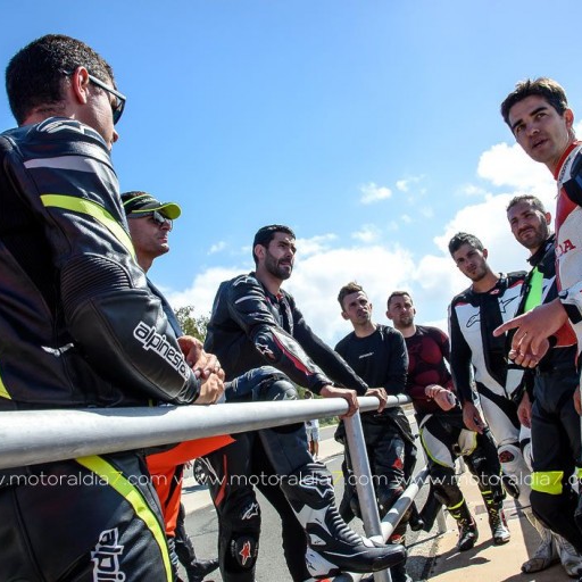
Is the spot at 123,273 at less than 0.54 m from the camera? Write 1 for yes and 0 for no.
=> 0
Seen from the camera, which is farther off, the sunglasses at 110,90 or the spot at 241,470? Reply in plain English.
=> I'd go with the spot at 241,470.
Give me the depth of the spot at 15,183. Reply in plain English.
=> Looks like 0.971 m.
